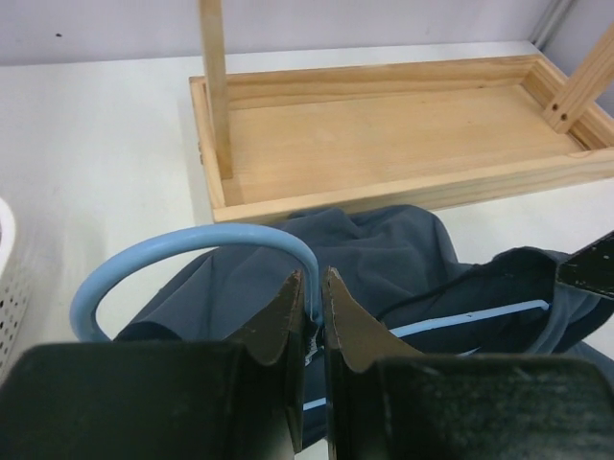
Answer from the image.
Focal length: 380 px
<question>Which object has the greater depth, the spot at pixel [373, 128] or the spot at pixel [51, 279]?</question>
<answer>The spot at pixel [373, 128]</answer>
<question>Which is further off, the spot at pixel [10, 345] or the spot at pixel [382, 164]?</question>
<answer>The spot at pixel [382, 164]</answer>
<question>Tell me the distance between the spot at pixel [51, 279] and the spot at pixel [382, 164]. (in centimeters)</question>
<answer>39.4 cm</answer>
